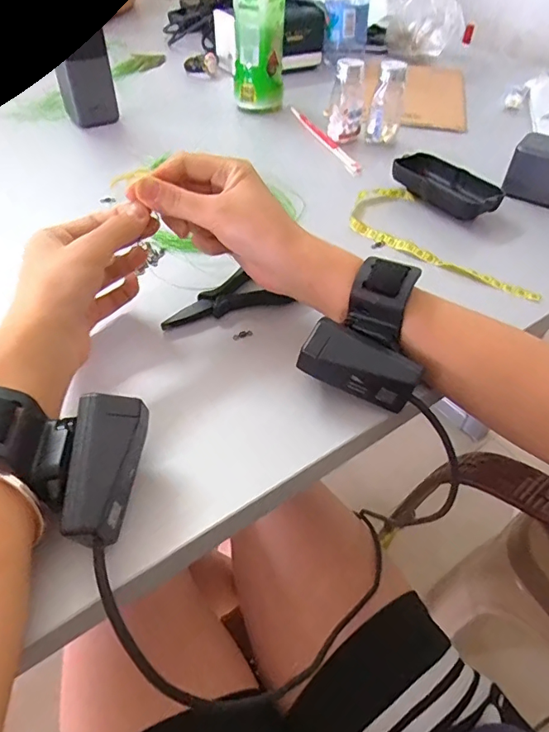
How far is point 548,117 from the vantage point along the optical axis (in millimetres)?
595

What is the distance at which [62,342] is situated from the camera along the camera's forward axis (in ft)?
0.875

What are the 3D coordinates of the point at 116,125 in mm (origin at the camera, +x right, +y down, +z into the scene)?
(-196, -297, 607)

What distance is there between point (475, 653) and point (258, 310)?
33.38 inches

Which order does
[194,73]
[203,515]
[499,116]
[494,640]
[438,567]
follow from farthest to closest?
[438,567], [494,640], [194,73], [499,116], [203,515]

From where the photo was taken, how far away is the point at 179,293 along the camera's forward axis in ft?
1.247

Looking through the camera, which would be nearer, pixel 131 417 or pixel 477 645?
pixel 131 417

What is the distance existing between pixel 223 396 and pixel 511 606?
503mm

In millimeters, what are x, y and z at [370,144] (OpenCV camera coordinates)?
(112, -257, 569)

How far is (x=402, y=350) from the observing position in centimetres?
30.6

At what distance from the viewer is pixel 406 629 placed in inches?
17.98

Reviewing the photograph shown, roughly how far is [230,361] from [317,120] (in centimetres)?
49.7

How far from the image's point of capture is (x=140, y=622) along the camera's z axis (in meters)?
0.425

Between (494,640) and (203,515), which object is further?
(494,640)

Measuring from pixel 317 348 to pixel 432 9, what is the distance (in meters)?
0.696

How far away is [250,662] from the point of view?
0.460 meters

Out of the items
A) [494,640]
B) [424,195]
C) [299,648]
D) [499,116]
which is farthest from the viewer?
[494,640]

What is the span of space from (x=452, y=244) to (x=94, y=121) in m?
0.445

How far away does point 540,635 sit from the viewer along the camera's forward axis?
55.9cm

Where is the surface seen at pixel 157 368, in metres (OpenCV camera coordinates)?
(-0.081, 0.001, 0.340)

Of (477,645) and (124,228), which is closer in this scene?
(124,228)

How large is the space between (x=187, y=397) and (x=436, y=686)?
0.353 m

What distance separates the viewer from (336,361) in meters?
0.291
